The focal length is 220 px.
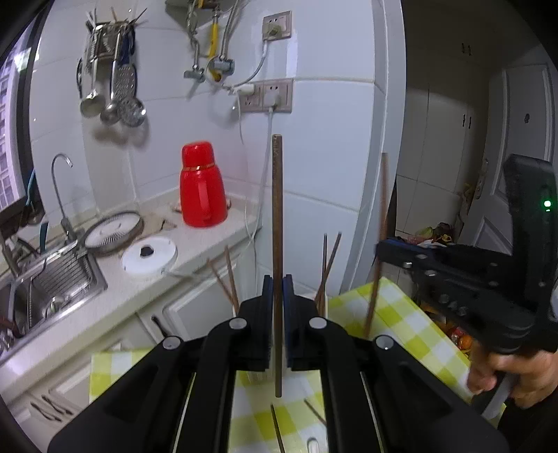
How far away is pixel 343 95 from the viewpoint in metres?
0.386

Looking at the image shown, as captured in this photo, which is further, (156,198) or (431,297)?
(156,198)

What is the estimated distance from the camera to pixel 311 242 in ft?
1.993

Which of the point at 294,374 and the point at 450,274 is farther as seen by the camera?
the point at 294,374

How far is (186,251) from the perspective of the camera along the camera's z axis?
0.501 meters

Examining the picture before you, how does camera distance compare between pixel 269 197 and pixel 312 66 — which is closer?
pixel 312 66

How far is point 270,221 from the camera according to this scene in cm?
66.6

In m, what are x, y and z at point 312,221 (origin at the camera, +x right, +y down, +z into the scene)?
(0.092, -0.021, 0.576)

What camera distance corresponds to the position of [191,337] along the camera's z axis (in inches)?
22.86

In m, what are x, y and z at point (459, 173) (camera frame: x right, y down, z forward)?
(1.769, -0.553, 1.492)

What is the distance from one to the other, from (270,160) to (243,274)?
0.394m

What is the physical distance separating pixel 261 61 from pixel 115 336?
0.758 metres

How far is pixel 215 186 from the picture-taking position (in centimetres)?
56.1

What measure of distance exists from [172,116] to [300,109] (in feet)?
1.643

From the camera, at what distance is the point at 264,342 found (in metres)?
0.074

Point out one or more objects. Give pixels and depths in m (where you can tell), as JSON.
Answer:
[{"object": "tiled wall", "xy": [159, 78], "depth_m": 0.532}, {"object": "white lid", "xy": [149, 257], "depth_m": 0.438}, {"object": "red thermos", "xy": [202, 188], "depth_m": 0.521}, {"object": "yellow-green checked tablecloth", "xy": [401, 314], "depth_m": 0.448}, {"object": "sink", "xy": [52, 282]}, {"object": "brown wooden chopstick", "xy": [277, 209]}]

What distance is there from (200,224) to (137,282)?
24.9 centimetres

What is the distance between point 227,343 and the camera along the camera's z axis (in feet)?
0.223
